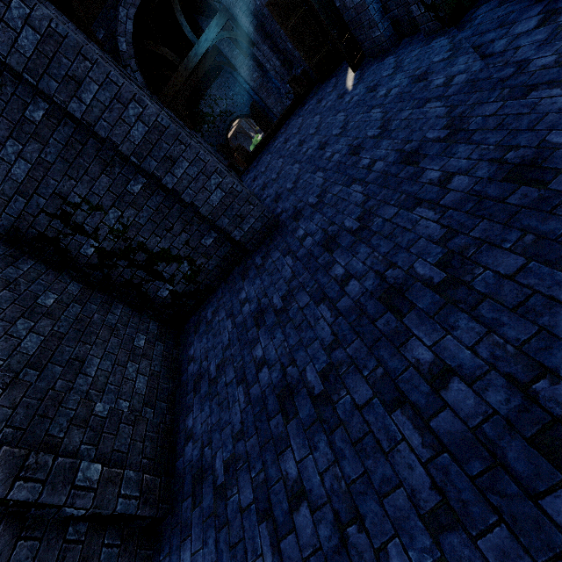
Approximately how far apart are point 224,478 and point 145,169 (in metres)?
4.54

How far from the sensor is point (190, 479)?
11.0 feet

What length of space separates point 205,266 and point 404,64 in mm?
5578

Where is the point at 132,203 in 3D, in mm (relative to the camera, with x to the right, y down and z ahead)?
(-2655, -1386, 5012)

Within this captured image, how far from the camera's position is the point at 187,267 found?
229 inches

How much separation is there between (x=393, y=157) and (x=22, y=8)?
5059mm

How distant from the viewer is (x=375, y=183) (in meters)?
3.93

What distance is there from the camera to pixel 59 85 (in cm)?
386

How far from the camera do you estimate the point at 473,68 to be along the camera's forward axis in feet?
12.3

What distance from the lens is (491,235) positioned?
2305 mm

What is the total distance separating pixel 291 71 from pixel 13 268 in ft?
40.0

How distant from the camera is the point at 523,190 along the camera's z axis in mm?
2312

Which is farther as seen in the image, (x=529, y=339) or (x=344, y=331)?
(x=344, y=331)

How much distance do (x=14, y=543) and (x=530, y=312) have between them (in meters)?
4.56

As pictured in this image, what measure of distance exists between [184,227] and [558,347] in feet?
17.5

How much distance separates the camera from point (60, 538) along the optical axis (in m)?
2.71

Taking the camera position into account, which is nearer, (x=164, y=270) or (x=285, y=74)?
(x=164, y=270)

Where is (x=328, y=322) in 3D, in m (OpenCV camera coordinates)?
(0.53, 0.46, 3.11)

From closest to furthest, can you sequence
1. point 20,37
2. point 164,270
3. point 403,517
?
point 403,517 < point 20,37 < point 164,270

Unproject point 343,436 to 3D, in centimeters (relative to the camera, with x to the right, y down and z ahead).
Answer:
(51, 126, 228)

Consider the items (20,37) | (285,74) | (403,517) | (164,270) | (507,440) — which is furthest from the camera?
(285,74)

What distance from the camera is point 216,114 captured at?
20.0 metres

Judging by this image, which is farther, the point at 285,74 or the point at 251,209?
the point at 285,74
